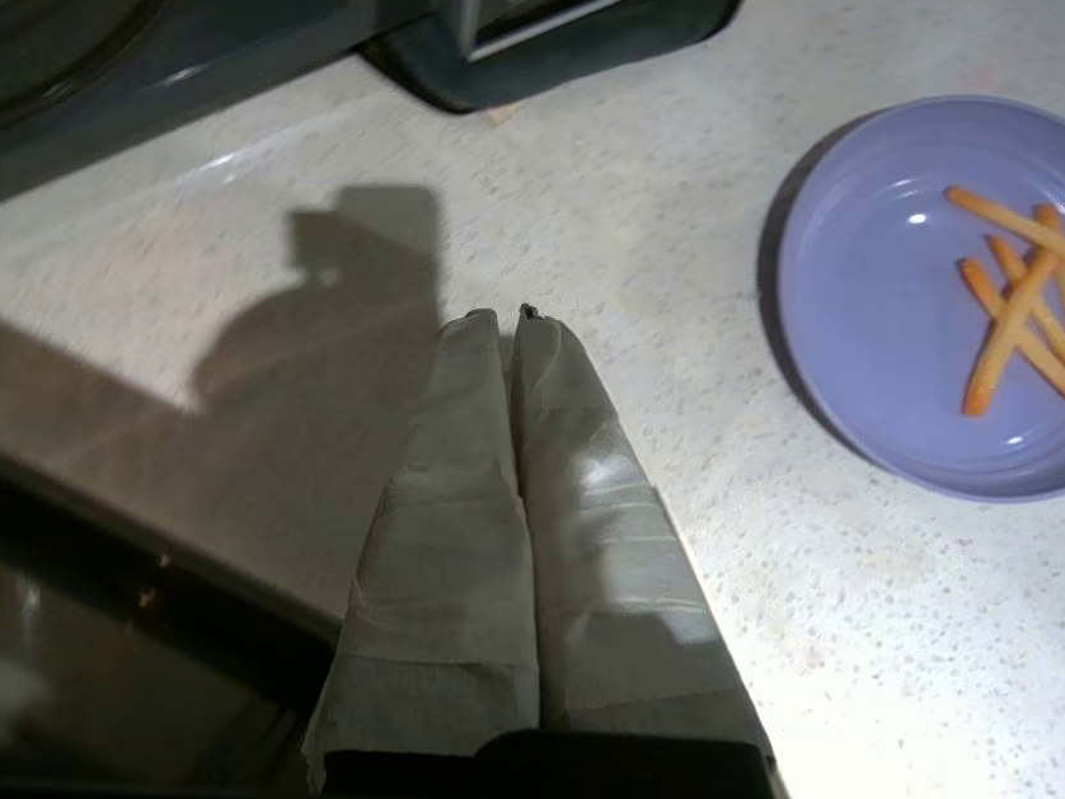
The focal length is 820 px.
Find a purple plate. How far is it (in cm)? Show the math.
Location: (883, 322)
Endpoints: (921, 483), (1045, 112)
Apparent size = √((1045 - 921)² + (483 - 112)²) = 391 px
Actual size ≈ 19.0 cm
Distance from the camera = focal length · actual size / apparent size = 820 · 19.0 / 391 = 39.8 cm
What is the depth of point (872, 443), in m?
0.374
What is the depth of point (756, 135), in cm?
40.7
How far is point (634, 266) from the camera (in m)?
0.399
